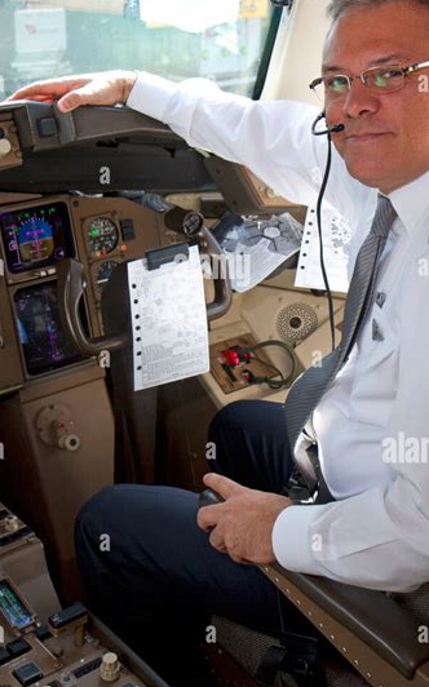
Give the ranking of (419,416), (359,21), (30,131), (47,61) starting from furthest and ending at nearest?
1. (47,61)
2. (30,131)
3. (359,21)
4. (419,416)

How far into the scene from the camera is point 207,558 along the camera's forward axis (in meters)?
1.75

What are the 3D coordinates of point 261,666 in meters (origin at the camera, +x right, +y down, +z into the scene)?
(0.08, 0.57, 1.67)

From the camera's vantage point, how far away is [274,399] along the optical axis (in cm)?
292

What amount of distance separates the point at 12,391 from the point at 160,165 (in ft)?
2.52

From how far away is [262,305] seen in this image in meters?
3.02

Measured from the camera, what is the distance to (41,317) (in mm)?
2586

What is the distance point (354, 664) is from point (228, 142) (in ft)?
4.56

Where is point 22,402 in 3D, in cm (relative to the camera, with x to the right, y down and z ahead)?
(-53, 16, 255)

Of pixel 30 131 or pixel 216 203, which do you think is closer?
pixel 30 131

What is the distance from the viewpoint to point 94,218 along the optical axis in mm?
2614

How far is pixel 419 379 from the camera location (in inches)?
54.7

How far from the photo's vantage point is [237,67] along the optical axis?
309 cm

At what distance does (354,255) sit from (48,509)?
1.16 m

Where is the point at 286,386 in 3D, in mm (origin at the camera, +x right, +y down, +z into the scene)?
(228, 137, 2944)

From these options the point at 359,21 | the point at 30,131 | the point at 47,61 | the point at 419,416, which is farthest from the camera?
the point at 47,61

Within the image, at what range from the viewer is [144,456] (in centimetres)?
285

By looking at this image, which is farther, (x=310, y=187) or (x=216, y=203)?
(x=216, y=203)

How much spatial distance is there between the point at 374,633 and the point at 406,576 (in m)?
0.10

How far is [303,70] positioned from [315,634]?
1.98 metres

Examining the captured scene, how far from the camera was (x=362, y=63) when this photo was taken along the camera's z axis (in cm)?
164

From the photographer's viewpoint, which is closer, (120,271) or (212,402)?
(120,271)

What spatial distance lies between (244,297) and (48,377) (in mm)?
757
